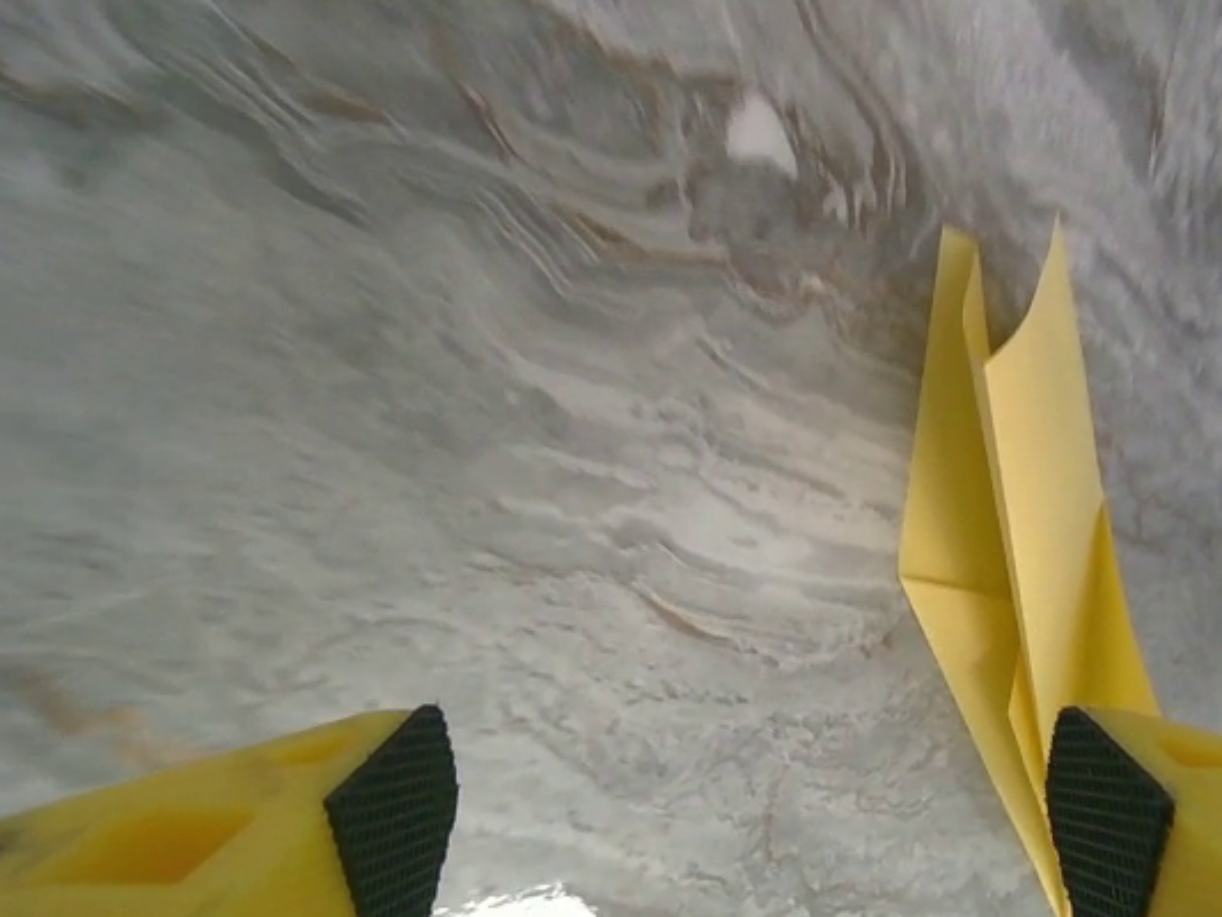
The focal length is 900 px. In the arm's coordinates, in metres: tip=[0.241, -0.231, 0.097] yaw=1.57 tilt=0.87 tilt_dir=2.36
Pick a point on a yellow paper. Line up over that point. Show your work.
Yellow paper: at (1039, 649)
Where the gripper would land: (443, 668)
Offset right in the image ≈ 0.152 m
Offset up in the image ≈ -0.007 m (measured in the arm's xy plane; from this camera angle, the point appears above the landing spot)
Image right, in the arm's axes = (cos(yaw), sin(yaw)) = (cos(1.57), sin(1.57)) = (0.001, 1.000)
Image up, in the arm's axes = (-sin(yaw), cos(yaw)) = (-1.000, 0.001)
Move = offset right × image right + offset up × image up = 0.152 × (0.001, 1.000) + (-0.007) × (-1.000, 0.001) = (0.007, 0.152) m
Target = tip + move = (0.241, -0.231) + (0.007, 0.152) = (0.248, -0.079) m
Length of the move = √(0.007² + 0.152²) = 0.152 m
Lined up to begin with (within 0.02 m)? 0.152 ≥ 0.02, so no
